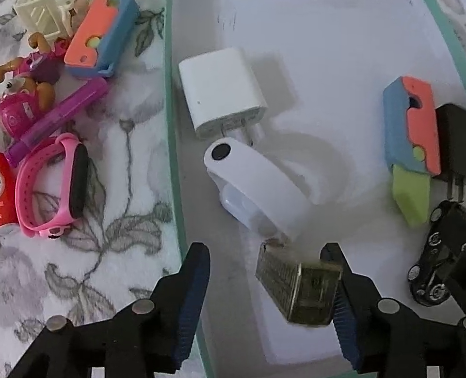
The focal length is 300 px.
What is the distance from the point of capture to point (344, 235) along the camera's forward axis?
17.2cm

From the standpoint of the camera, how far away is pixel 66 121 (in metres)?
0.163

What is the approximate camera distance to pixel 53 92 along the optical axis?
0.547ft

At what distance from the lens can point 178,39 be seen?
190 mm

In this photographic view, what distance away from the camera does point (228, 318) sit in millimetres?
161

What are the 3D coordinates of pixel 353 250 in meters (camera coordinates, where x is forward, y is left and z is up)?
(0.171, -0.073, -0.039)

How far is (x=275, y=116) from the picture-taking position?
0.184 meters

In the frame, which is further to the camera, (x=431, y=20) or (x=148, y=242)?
(x=431, y=20)

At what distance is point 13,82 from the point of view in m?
0.148

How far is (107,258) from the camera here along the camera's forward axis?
166 mm

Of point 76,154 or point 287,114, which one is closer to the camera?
point 76,154

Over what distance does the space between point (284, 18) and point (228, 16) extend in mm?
43

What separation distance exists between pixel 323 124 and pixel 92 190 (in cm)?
15.4

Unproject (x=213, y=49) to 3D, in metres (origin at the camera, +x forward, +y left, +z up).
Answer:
(0.190, 0.015, 0.096)

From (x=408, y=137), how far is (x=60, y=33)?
27.0 centimetres

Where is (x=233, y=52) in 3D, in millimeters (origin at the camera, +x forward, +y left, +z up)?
(160, 1, 79)

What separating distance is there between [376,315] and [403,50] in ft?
0.742

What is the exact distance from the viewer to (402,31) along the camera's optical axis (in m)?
0.205

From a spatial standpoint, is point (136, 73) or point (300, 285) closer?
point (300, 285)

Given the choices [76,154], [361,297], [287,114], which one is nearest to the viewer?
[361,297]

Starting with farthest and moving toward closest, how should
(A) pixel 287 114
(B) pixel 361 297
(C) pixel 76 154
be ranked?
(A) pixel 287 114 → (C) pixel 76 154 → (B) pixel 361 297

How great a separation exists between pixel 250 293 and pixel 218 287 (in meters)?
0.018

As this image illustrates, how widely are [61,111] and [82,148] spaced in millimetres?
28
